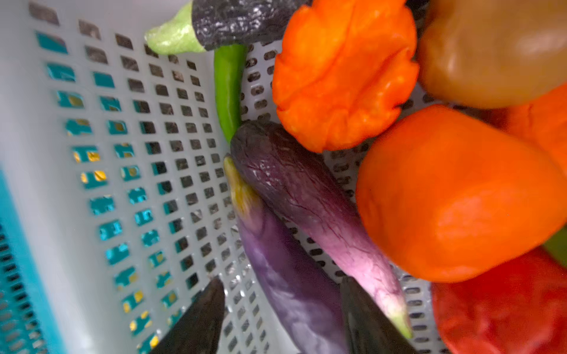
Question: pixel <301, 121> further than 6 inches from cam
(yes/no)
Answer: no

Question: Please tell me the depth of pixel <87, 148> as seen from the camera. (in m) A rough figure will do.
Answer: Maybe 0.08 meters.

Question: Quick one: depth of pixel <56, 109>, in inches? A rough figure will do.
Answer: It's about 3 inches away.

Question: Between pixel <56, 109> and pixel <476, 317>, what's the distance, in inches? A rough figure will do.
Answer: Roughly 8 inches.

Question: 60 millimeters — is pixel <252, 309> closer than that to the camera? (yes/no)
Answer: no

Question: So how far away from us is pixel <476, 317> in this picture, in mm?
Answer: Looks like 93 millimeters.

